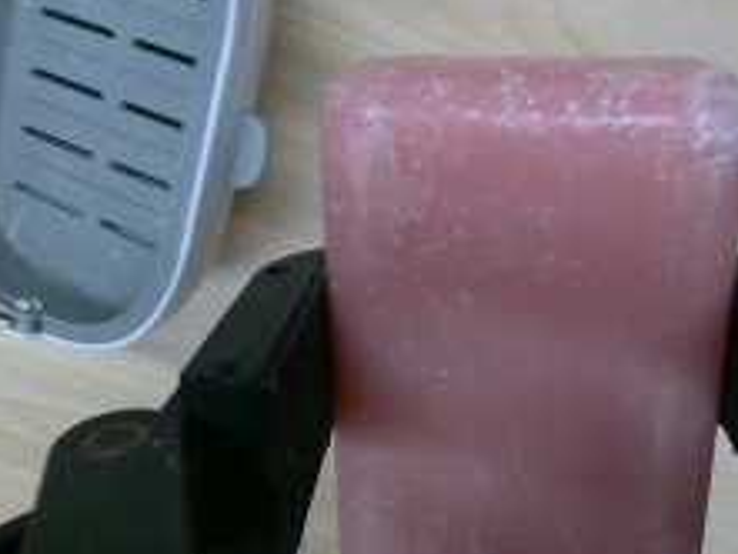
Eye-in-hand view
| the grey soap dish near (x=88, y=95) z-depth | 0.205 meters |
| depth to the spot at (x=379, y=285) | 0.083 meters |
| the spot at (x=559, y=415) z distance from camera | 0.083 meters |
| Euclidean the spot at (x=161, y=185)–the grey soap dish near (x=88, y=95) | 0.032 meters |
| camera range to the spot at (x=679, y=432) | 0.082 meters |
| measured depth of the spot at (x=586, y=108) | 0.074 meters |
